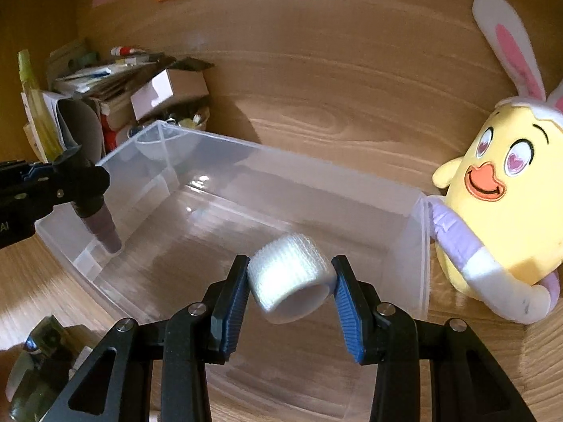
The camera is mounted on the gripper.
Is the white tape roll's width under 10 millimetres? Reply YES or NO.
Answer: NO
